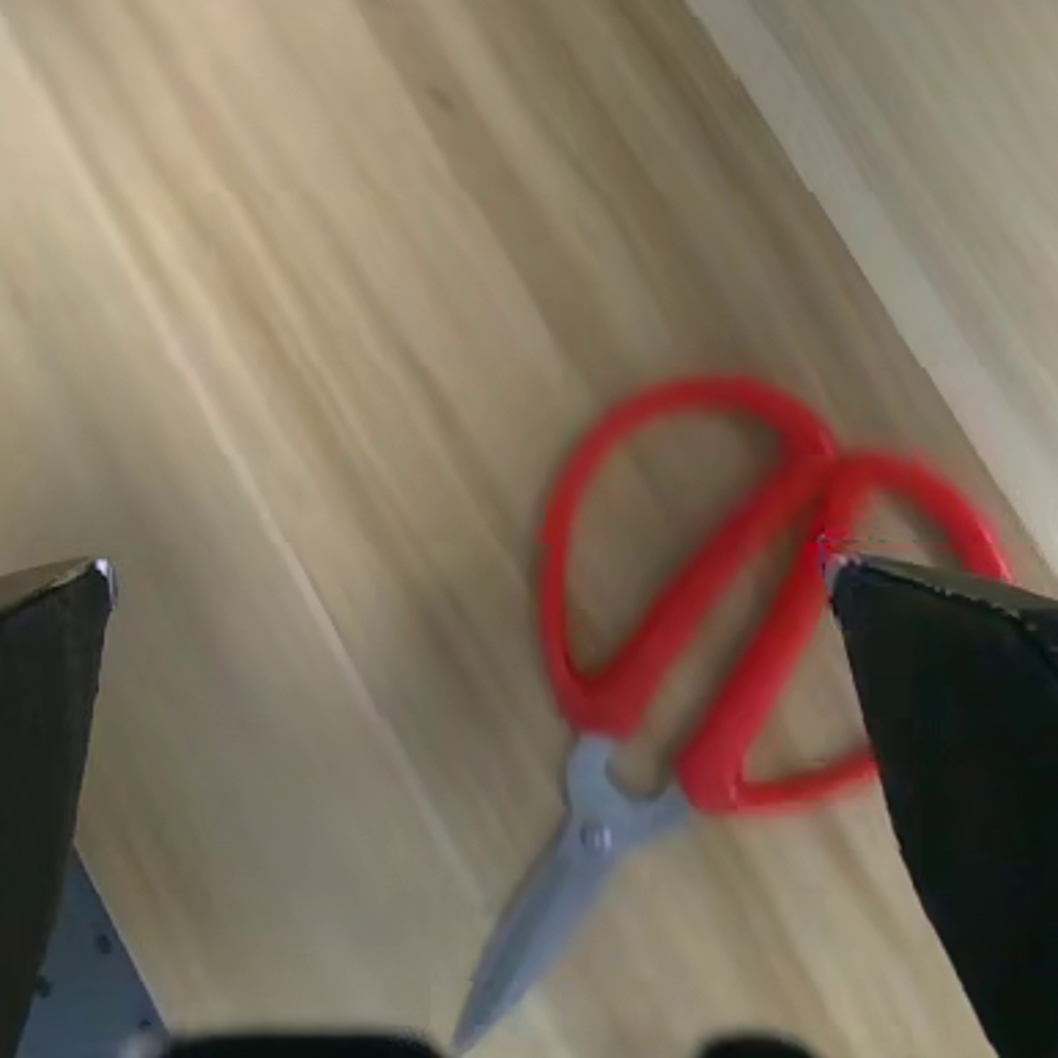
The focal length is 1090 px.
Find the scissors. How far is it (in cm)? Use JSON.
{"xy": [820, 486], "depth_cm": 21.2}
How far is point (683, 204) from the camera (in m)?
0.22
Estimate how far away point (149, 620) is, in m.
0.27
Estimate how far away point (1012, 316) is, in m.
0.20
